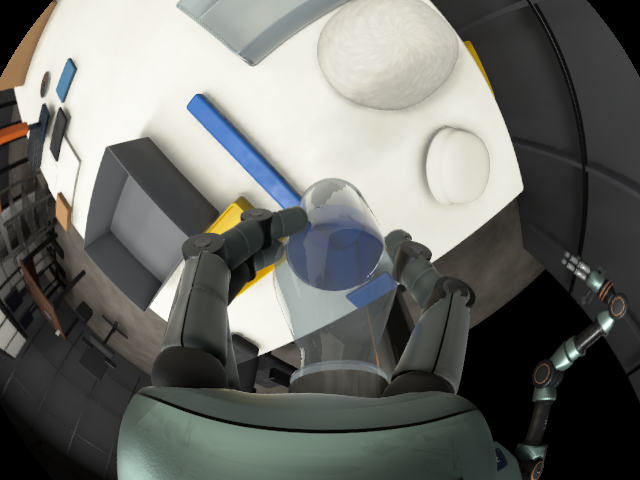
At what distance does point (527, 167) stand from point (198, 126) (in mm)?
1623

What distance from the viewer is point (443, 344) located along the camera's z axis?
0.174 feet

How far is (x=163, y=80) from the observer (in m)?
0.284

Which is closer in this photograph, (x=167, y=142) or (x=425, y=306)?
(x=425, y=306)

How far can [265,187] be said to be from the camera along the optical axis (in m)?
0.386

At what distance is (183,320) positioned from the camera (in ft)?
0.140

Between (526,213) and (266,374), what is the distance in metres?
2.255

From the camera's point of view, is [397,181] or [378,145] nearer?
[378,145]

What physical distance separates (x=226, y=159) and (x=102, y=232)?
48.6cm

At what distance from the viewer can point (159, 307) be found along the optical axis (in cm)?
61.7

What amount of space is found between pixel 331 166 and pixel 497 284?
2160 millimetres

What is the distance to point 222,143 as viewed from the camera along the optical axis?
1.121ft

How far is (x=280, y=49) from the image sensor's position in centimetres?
28.0

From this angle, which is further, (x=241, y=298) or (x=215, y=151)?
(x=241, y=298)

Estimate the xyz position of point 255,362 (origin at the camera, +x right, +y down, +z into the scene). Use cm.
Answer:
(-37.3, 70.9, 107.6)

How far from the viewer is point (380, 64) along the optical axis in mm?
259

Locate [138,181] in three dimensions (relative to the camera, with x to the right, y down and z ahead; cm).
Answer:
(-31.7, -10.2, 27.4)

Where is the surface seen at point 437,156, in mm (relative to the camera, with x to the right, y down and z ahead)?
(220, -156, 344)

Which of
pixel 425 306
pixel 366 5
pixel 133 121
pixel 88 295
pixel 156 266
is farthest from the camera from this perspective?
pixel 88 295

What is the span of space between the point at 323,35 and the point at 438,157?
0.309m

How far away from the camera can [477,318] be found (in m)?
1.824

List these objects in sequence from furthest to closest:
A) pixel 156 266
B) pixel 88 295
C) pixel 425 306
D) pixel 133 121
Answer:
pixel 88 295
pixel 156 266
pixel 133 121
pixel 425 306

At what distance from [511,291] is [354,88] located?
256.9cm
